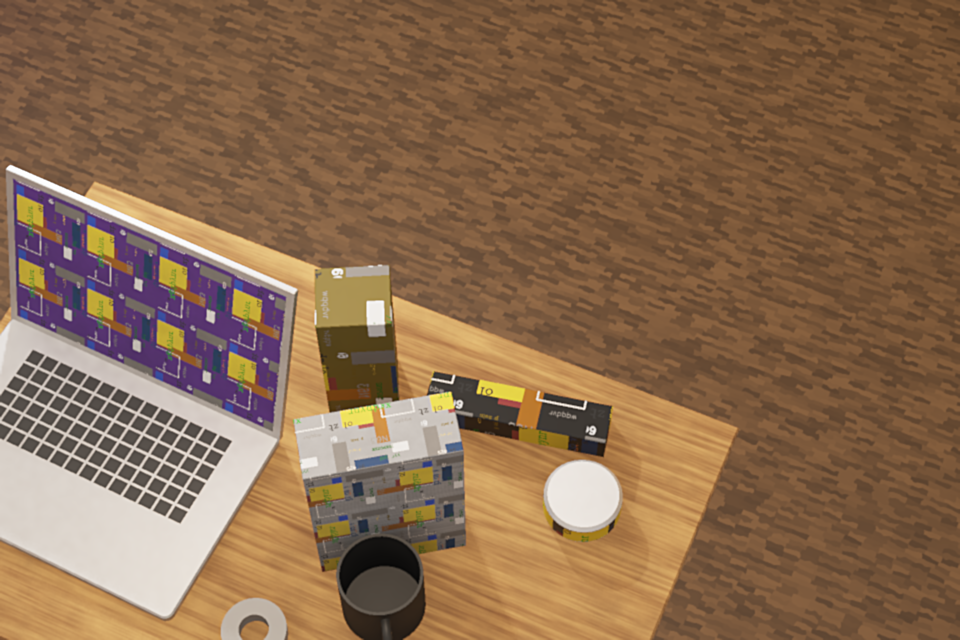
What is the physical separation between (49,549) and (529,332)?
4.369 feet

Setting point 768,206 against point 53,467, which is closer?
point 53,467

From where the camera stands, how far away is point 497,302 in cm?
312.3

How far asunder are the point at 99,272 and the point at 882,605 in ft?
4.860

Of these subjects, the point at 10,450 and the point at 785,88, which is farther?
the point at 785,88

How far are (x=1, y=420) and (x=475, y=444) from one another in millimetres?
529

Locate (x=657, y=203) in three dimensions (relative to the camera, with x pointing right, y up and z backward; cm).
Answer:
(32.3, 21.2, -322.8)

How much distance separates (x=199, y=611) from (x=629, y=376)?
1.313 meters

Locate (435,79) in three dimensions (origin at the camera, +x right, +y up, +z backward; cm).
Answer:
(-8.5, 45.8, -337.4)

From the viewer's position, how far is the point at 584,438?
1.937 meters

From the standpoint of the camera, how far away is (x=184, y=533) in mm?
1908

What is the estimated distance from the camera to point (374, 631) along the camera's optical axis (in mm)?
1825

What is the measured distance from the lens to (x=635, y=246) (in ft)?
10.438

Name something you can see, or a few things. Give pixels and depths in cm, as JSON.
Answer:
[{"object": "can", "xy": [582, 500], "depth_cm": 190.1}]

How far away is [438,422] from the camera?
5.667 ft

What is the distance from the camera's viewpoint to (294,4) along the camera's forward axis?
3468 mm

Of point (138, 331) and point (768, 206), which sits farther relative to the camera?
point (768, 206)

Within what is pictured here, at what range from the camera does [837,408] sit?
9.892 ft
